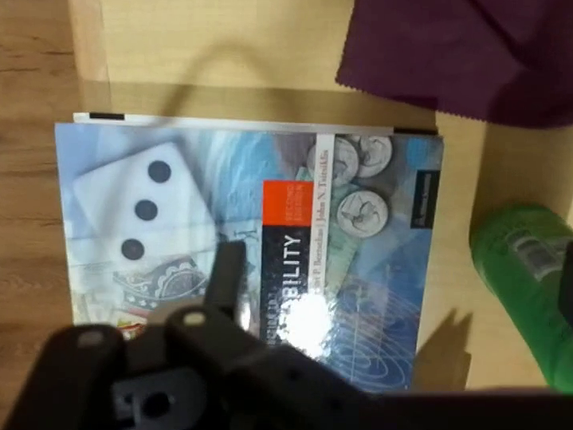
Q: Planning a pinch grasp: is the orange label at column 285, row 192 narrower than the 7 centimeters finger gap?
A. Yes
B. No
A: A
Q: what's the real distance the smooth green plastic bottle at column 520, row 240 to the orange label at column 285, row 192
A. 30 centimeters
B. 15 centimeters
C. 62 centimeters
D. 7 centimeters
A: B
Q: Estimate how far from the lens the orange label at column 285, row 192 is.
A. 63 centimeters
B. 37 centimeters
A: B
